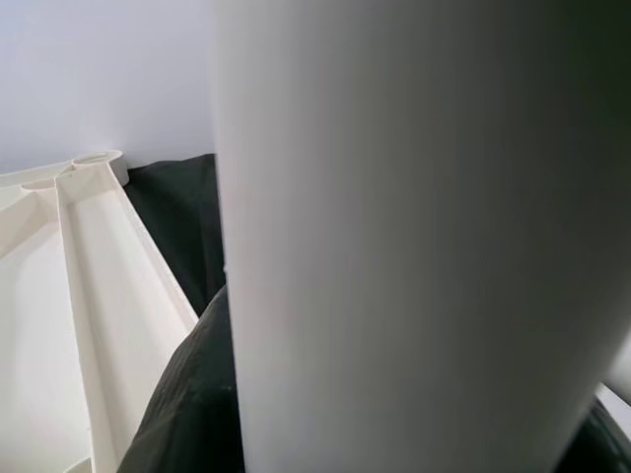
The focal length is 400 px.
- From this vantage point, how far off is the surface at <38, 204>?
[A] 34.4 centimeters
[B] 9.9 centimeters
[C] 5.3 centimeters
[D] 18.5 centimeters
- [A] 34.4 centimeters
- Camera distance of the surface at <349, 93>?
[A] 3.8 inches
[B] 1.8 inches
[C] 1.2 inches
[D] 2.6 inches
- [B] 1.8 inches
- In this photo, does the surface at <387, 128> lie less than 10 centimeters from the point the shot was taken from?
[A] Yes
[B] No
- [A] Yes
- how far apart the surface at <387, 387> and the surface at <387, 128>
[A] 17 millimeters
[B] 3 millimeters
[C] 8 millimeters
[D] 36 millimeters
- [D] 36 millimeters
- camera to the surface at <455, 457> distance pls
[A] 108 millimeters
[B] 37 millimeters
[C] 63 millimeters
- [C] 63 millimeters
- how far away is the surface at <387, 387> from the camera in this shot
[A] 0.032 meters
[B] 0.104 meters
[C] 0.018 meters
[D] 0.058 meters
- [D] 0.058 meters
